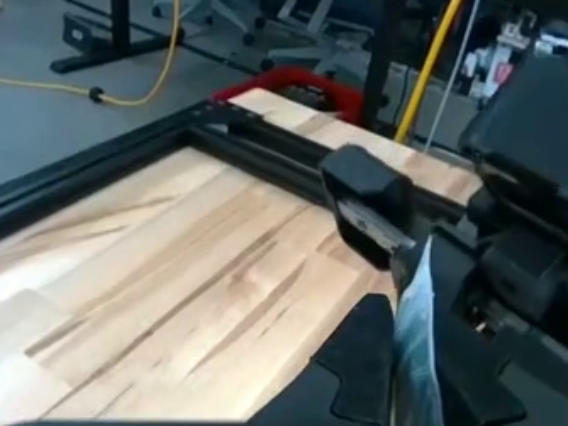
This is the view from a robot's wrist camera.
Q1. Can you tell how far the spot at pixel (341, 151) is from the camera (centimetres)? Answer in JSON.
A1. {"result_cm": 21.7}

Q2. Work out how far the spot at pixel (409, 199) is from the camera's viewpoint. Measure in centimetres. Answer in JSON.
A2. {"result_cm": 20.9}

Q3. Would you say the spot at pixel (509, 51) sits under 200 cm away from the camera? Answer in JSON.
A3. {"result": false}

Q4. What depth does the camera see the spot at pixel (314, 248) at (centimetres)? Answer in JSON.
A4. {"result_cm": 46.3}

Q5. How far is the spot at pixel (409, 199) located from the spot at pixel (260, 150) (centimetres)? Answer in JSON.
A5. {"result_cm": 35.9}

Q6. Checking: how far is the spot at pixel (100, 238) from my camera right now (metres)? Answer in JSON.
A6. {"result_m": 0.437}

